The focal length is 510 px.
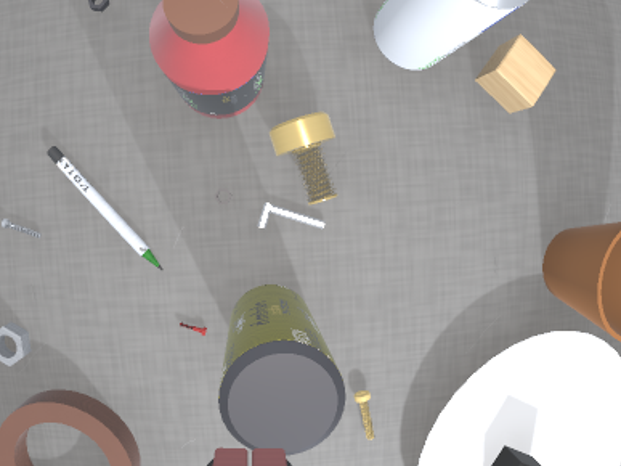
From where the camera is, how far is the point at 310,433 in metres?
0.200

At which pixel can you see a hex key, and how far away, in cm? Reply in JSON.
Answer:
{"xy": [289, 216], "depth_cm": 32.2}

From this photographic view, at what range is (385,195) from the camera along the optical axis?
333mm

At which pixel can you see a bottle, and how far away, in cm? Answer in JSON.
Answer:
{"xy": [211, 40], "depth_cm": 19.1}

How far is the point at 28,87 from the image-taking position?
298 mm

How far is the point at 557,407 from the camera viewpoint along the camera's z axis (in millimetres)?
360

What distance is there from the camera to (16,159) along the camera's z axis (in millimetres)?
301

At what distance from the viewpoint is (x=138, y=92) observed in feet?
1.011

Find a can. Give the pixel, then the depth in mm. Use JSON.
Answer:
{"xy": [278, 375], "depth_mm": 196}

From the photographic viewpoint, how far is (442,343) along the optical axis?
346 mm

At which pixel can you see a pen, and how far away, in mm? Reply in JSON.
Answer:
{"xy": [101, 206], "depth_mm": 303}

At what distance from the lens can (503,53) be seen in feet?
1.015

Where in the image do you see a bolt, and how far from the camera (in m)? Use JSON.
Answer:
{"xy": [305, 147], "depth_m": 0.296}
